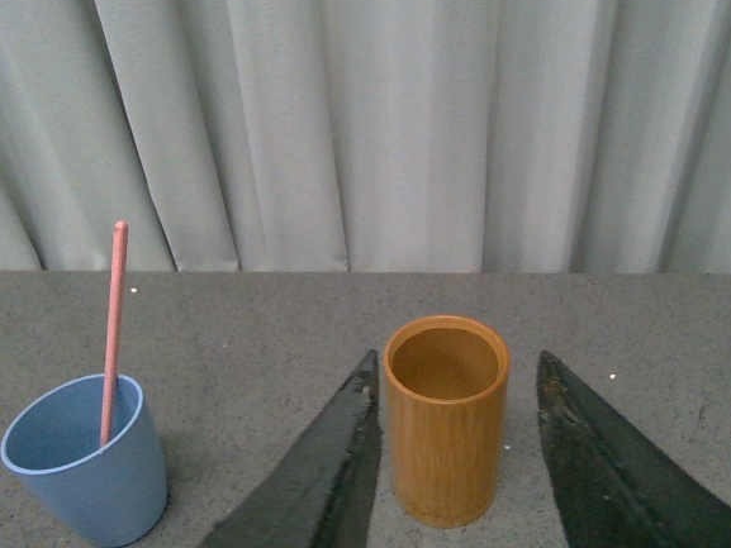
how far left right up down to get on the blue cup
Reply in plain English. Just 0.196 m to the left and 0.217 m down.
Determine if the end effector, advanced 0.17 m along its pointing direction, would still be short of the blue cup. No
